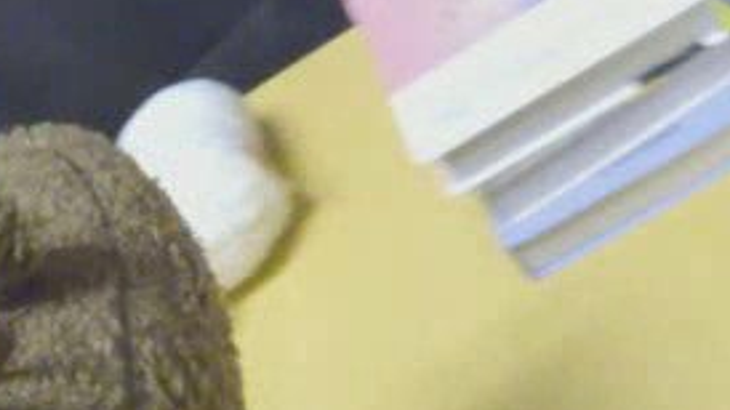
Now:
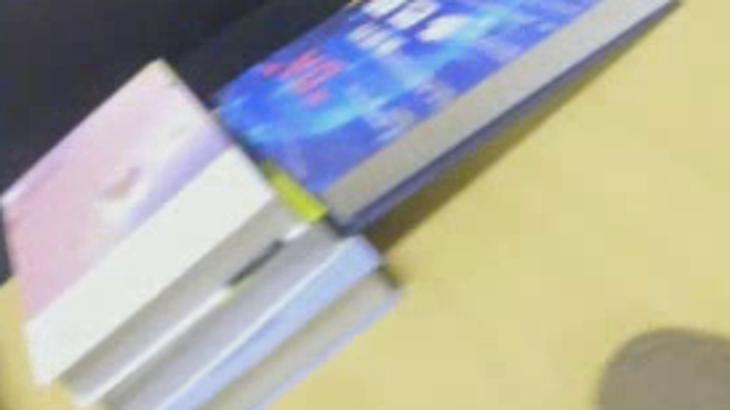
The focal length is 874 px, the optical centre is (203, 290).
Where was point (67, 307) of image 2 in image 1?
[445, 82]
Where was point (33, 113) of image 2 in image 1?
out of view
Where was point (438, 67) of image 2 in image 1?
out of view
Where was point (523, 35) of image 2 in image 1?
out of view
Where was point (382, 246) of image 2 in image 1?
out of view
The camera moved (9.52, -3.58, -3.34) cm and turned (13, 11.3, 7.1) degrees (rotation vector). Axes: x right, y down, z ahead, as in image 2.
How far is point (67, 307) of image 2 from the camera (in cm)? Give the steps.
Match in image 1: (445, 82)
Lens distortion: too large to triangulate
Estimated depth ≈ 43.4 cm
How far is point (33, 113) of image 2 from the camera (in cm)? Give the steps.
Match in image 1: out of view, so can't triangulate
Estimated depth ≈ 77.7 cm
